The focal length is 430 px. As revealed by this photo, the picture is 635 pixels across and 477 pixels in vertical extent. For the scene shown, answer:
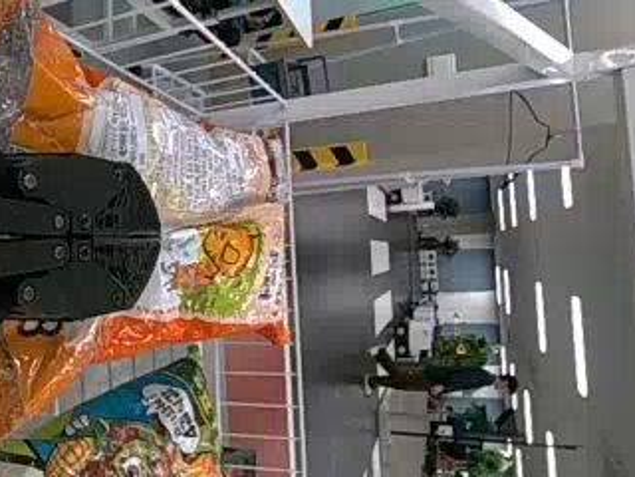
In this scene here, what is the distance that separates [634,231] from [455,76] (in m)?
0.165

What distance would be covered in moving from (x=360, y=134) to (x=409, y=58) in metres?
0.400

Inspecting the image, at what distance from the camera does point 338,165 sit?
6.860 ft

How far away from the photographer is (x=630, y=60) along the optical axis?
0.296 meters

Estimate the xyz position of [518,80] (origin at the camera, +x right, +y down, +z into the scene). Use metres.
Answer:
(0.146, -0.114, 0.314)

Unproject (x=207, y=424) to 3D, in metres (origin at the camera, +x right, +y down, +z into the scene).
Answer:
(-0.080, 0.134, 0.308)

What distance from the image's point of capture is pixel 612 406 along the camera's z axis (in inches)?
190.74

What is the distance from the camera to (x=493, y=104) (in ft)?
6.064

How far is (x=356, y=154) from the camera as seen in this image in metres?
1.989

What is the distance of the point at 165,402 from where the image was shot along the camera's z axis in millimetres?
279

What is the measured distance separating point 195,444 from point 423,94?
303mm

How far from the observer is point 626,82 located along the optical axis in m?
0.297

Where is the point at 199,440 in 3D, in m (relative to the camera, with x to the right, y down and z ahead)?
(-0.082, 0.139, 0.293)

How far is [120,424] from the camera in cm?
23.9

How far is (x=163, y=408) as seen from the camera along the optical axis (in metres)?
0.273
